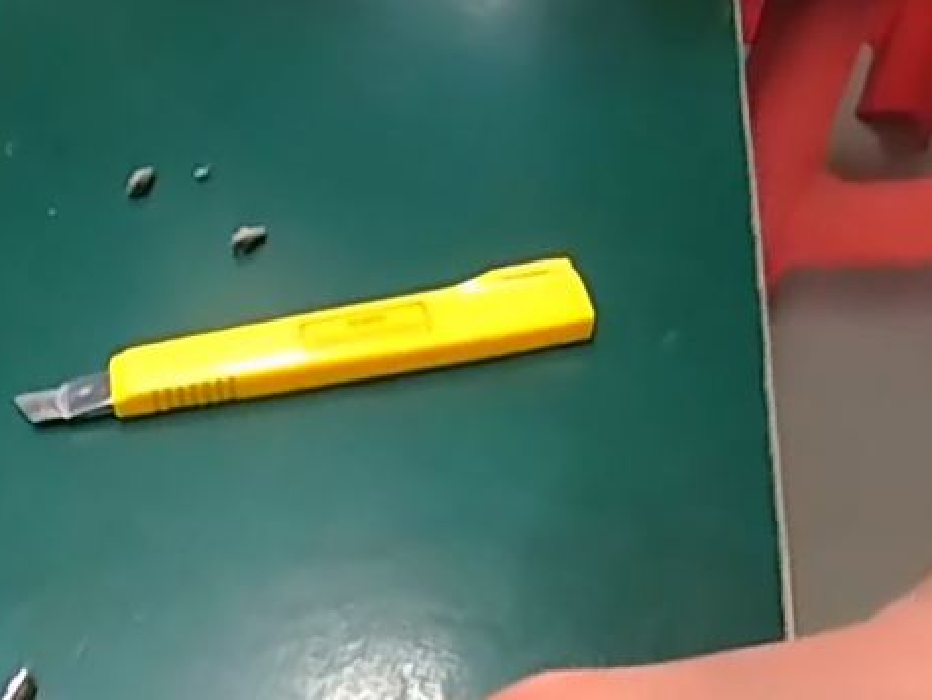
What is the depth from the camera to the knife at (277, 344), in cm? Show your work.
Edges: (20, 406), (591, 293)
True size across the line of sight: about 13.8 cm
Size in the image = sqrt((591 - 20)^2 + (406 - 293)^2) = 582 px
Focal length: about 1200 px
Depth = focal length * true size / size in the image = 1200 * 13.8 / 582 = 28.5 cm
